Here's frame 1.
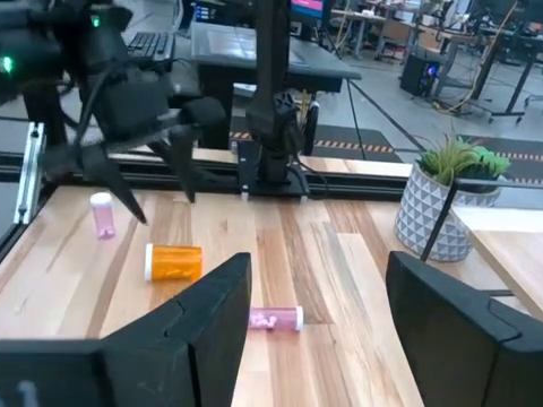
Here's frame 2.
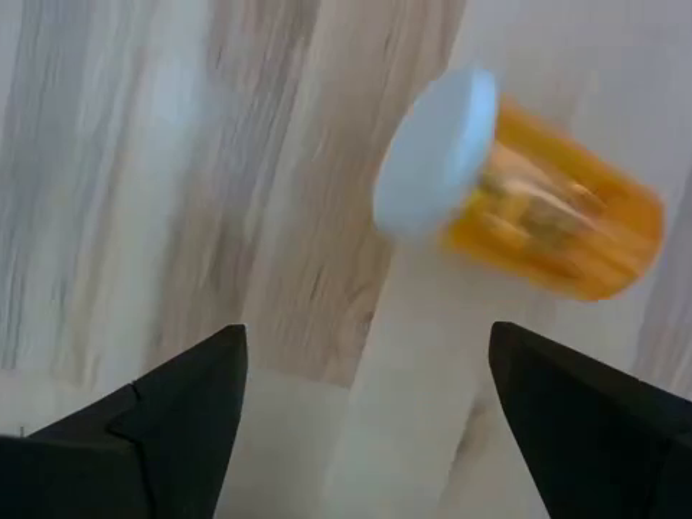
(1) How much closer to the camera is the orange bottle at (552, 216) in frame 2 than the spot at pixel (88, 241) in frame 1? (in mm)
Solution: 402mm.
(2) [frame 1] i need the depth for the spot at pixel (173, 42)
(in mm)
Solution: 1309mm.
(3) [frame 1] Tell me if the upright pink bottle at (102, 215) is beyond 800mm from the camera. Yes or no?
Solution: No.
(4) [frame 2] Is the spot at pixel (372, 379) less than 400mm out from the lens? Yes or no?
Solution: Yes.
